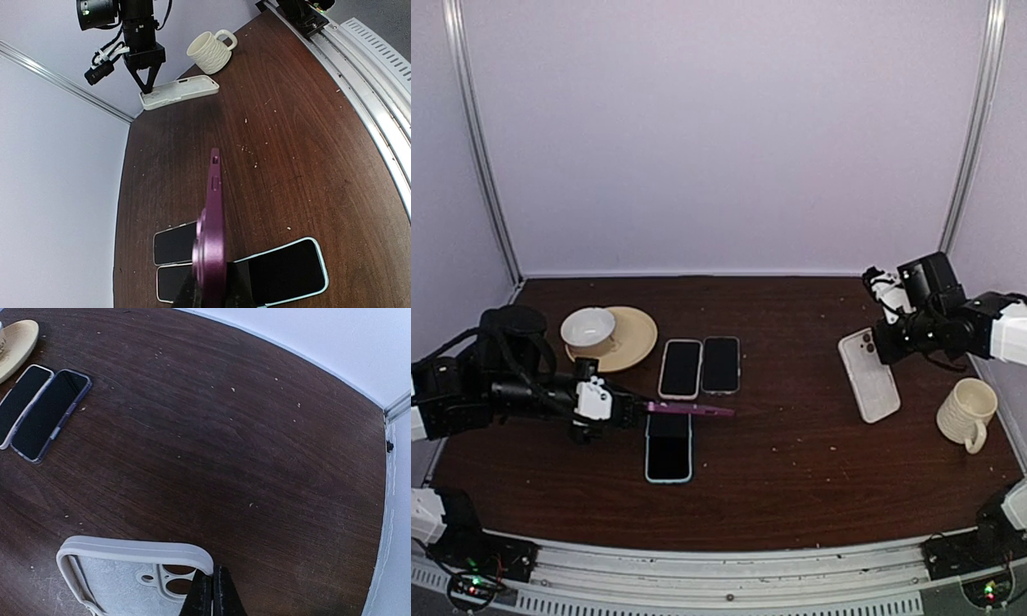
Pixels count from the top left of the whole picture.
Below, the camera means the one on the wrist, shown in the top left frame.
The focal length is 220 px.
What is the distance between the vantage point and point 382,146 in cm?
22.1

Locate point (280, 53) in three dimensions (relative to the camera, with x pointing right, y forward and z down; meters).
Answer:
(0.152, 0.419, -0.238)

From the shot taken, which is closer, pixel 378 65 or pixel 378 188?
pixel 378 188

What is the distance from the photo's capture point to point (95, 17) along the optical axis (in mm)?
251

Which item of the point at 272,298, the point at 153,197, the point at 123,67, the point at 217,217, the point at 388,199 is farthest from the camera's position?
the point at 123,67

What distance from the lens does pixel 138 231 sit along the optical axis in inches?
21.08

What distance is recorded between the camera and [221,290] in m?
0.063

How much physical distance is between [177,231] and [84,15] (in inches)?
16.63

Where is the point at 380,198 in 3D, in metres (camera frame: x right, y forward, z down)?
(0.206, 0.205, 0.045)

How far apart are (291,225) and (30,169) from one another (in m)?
0.711

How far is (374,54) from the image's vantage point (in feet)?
0.854

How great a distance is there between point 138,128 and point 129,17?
0.543 m

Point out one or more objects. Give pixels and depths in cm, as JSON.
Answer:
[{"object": "purple phone", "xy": [211, 231], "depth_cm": 7.2}]

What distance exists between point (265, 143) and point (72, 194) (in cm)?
60.1

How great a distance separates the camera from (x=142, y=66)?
1.129 feet

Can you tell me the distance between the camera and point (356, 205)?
0.737 ft

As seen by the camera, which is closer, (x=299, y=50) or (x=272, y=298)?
(x=272, y=298)

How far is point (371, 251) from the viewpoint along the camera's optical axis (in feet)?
0.623
